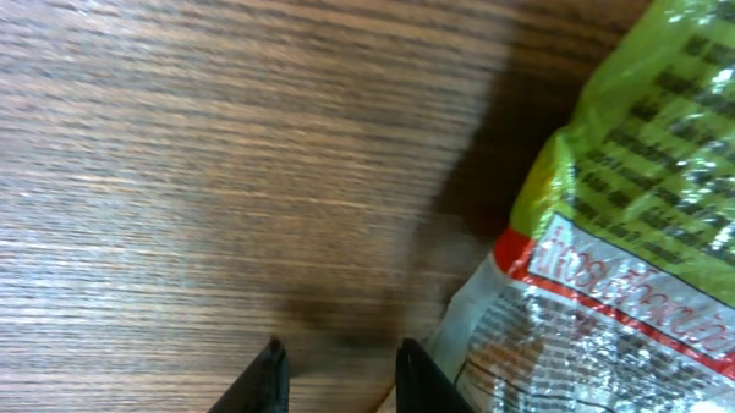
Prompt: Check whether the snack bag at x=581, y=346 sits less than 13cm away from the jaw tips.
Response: Yes.

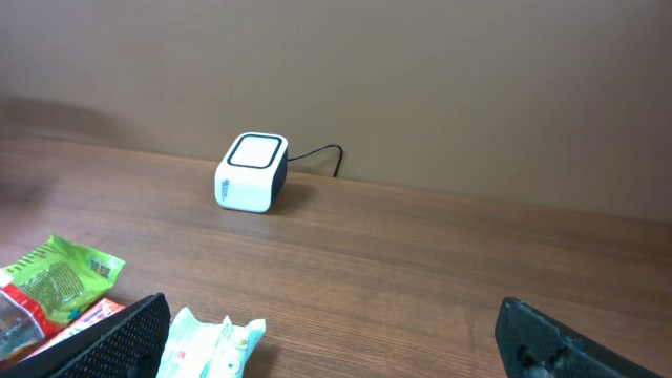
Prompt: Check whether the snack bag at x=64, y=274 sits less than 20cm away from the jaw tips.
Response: No.

